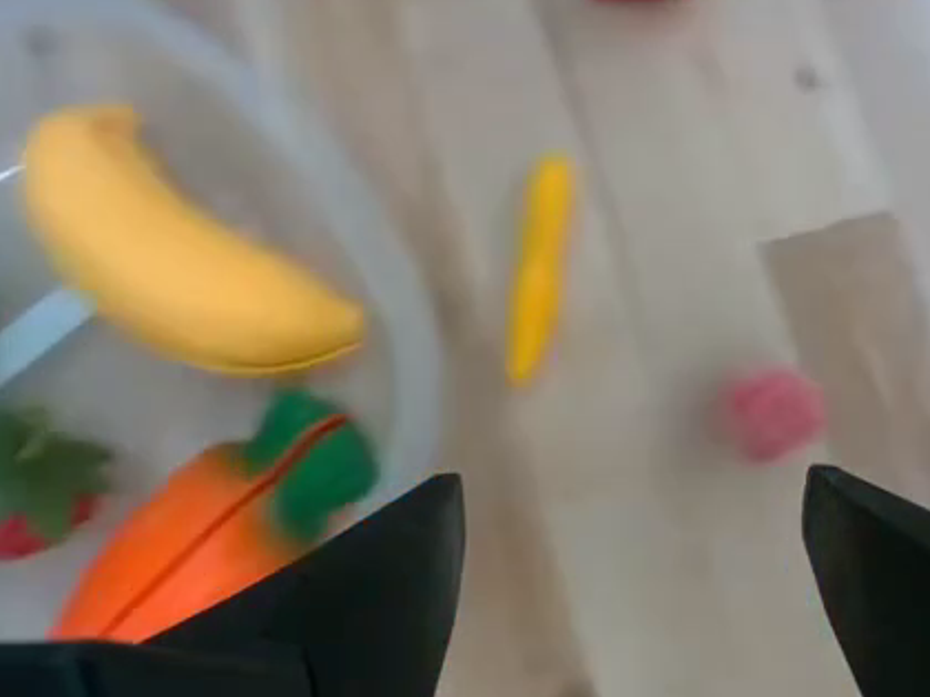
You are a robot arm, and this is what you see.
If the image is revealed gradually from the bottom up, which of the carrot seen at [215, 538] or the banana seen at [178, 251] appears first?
the carrot

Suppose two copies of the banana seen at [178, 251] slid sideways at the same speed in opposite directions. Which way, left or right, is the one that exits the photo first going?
left

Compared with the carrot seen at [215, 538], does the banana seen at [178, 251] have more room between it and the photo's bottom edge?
yes

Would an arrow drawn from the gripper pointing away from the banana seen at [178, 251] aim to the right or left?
right

